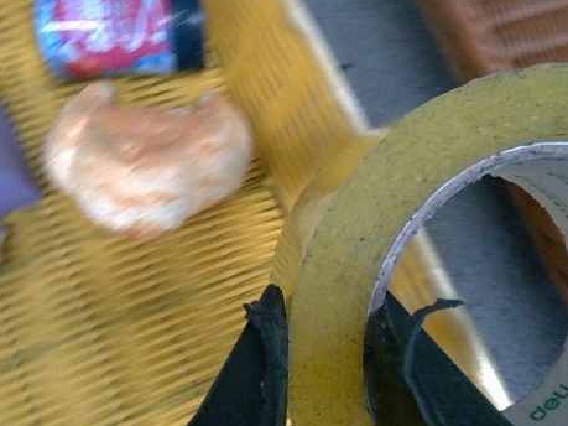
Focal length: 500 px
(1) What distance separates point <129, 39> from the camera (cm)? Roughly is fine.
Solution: 23
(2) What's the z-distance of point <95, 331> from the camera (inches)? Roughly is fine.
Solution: 9
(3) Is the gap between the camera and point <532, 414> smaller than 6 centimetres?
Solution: no
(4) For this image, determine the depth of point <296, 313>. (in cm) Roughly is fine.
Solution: 9
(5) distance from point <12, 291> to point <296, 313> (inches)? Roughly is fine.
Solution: 8
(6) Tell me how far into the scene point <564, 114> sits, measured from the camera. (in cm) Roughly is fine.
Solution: 9
